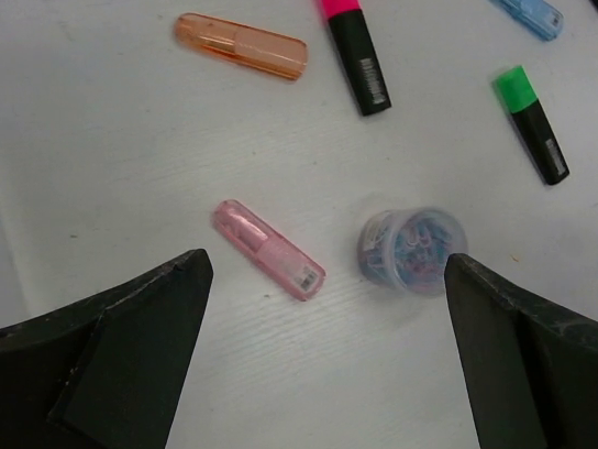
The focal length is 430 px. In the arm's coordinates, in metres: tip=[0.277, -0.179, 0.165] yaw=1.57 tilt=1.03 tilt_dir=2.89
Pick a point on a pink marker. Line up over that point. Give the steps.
Pink marker: at (275, 255)
Spot straight below the gripper: (254, 257)
Gap right in the picture ≈ 0.013 m
Gap up in the picture ≈ 0.002 m
Picture right, in the arm's axes = (cos(yaw), sin(yaw)) = (cos(1.57), sin(1.57)) = (0.001, 1.000)
Picture up, in the arm's axes = (-sin(yaw), cos(yaw)) = (-1.000, 0.001)
Move = gap right × picture right + gap up × picture up = 0.013 × (0.001, 1.000) + 0.002 × (-1.000, 0.001) = (-0.002, 0.013) m
Target = tip + move = (0.277, -0.179) + (-0.002, 0.013) = (0.275, -0.166) m
Distance to move = √((-0.002)² + 0.013²) = 0.013 m
Already lined up (within 0.02 m)? 0.013 < 0.02, so yes
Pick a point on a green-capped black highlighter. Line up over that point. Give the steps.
Green-capped black highlighter: at (515, 87)
Spot straight below the gripper: (254, 257)
Gap right in the picture ≈ 0.207 m
Gap up in the picture ≈ 0.138 m
Picture right, in the arm's axes = (cos(yaw), sin(yaw)) = (cos(1.57), sin(1.57)) = (0.001, 1.000)
Picture up, in the arm's axes = (-sin(yaw), cos(yaw)) = (-1.000, 0.001)
Move = gap right × picture right + gap up × picture up = 0.207 × (0.001, 1.000) + 0.138 × (-1.000, 0.001) = (-0.138, 0.207) m
Target = tip + move = (0.277, -0.179) + (-0.138, 0.207) = (0.139, 0.028) m
Distance to move = √((-0.138)² + 0.207²) = 0.249 m
Already lined up (within 0.02 m)? 0.249 ≥ 0.02, so no
